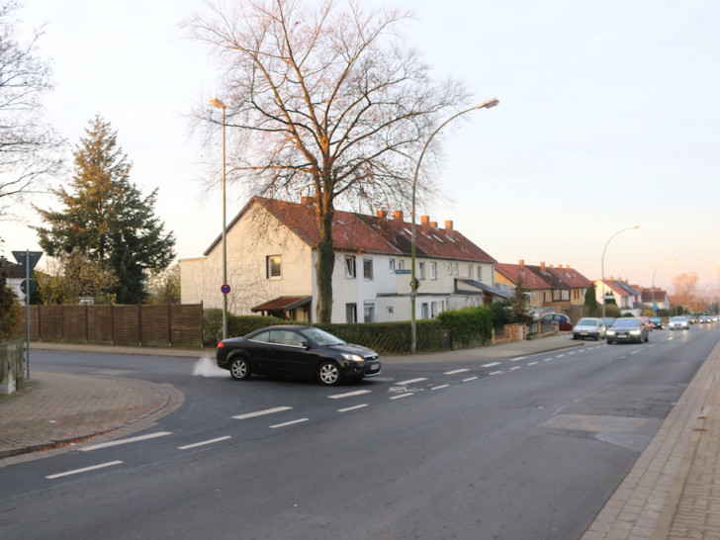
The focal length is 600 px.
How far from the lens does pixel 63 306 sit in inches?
1293

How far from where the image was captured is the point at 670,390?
13422 mm

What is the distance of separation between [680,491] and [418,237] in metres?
39.0

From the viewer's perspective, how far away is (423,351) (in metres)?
25.6

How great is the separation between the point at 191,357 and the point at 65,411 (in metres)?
13.0

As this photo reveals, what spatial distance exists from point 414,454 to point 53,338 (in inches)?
1215

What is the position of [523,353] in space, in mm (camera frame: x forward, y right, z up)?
(25781, 7015, -3582)

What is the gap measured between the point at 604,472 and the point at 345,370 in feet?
27.0

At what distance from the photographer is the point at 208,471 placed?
22.8 feet

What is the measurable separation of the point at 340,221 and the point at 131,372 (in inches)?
841

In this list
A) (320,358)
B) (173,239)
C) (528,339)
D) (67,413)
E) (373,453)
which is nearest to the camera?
(373,453)

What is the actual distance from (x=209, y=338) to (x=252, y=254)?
8.18 m

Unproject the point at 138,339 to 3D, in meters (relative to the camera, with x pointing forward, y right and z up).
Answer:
(29.52, -10.85, -3.42)

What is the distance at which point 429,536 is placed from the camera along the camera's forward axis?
4.84 meters

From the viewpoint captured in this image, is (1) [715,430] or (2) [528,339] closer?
(1) [715,430]

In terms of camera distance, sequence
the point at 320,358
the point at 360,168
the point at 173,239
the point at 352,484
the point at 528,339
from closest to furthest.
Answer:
the point at 352,484
the point at 320,358
the point at 360,168
the point at 528,339
the point at 173,239

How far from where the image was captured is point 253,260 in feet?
113

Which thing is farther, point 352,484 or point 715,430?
point 715,430

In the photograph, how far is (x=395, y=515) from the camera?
5.33 metres

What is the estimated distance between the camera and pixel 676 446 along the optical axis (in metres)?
7.74

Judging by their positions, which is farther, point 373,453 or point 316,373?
point 316,373

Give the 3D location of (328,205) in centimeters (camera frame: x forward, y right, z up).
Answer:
(2466, -128, 266)

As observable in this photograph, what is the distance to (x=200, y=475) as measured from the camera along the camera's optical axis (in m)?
6.77
